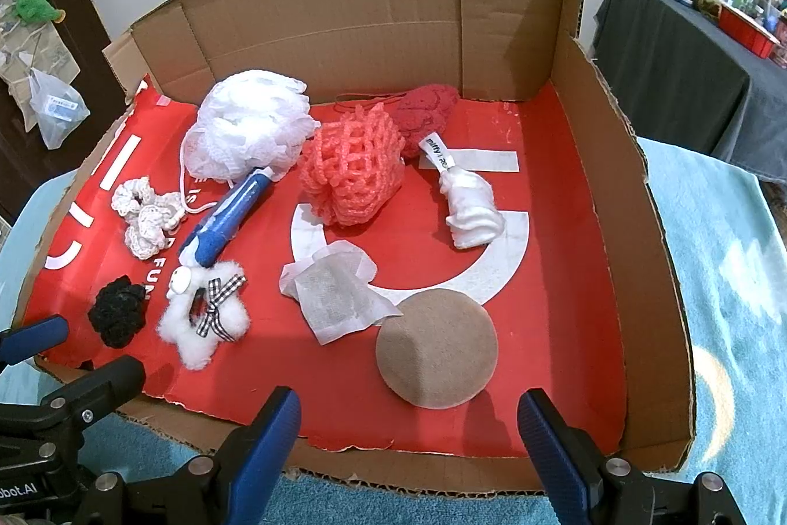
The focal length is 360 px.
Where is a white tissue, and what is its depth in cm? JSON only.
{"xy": [334, 294], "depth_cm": 16.4}
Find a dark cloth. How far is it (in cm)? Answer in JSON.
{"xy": [652, 64], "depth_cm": 53.0}
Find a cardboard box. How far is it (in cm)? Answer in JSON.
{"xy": [482, 14], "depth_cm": 18.2}
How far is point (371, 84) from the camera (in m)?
0.25
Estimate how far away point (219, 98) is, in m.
0.18
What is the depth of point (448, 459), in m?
0.13
